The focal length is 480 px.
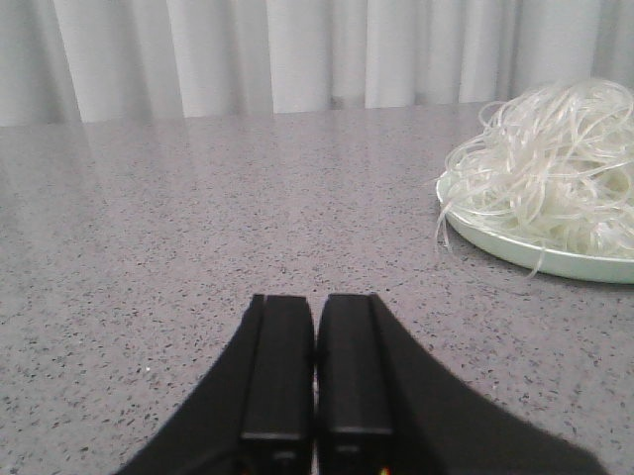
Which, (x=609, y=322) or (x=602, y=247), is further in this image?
(x=602, y=247)

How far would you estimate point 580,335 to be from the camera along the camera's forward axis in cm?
23.0

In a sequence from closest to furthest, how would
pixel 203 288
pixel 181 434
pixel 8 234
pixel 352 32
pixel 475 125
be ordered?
pixel 181 434, pixel 203 288, pixel 8 234, pixel 475 125, pixel 352 32

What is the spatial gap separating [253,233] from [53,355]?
5.89 inches

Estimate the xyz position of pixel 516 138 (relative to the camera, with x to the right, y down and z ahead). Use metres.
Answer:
(0.124, -0.049, 0.305)

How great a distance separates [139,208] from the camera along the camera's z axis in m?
0.410

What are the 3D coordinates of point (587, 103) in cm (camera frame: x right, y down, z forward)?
(16.3, -6.8, 29.7)

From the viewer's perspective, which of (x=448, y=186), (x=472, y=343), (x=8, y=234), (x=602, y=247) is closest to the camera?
(x=472, y=343)

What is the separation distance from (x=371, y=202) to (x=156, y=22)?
19.08 inches

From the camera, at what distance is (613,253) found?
25.6 centimetres

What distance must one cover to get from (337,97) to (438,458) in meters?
0.702

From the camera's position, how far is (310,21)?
66.3cm

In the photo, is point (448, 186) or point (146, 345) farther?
point (448, 186)

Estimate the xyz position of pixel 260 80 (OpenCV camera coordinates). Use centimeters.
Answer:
(-8.6, -20.0, 72.0)

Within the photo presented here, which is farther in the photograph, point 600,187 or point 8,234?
point 8,234

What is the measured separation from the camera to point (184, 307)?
272mm

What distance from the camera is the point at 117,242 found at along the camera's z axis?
13.87 inches

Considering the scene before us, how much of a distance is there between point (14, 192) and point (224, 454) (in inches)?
19.35

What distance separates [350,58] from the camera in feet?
2.311

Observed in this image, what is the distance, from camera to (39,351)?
0.246 m

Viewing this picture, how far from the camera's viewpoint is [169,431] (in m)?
0.067

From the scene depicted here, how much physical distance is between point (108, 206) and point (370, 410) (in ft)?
1.283

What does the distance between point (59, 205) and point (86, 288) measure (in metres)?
0.165
